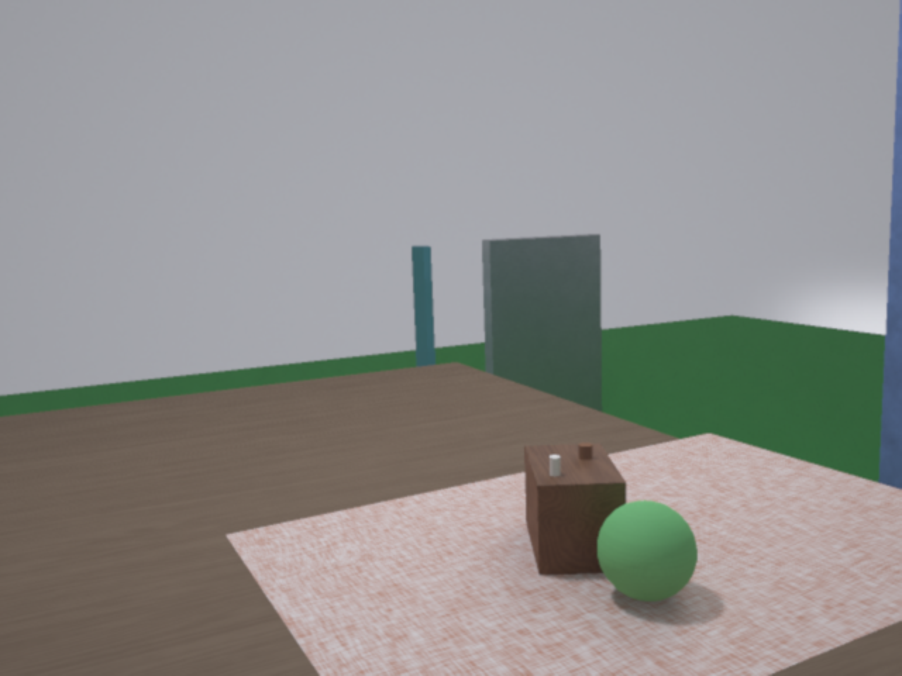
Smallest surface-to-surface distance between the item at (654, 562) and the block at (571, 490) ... 0.005 meters
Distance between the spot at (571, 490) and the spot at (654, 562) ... 0.086 meters
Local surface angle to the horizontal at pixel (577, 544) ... 90°
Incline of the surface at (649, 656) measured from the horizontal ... 0°
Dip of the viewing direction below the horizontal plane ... 9°
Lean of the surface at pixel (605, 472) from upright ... 90°
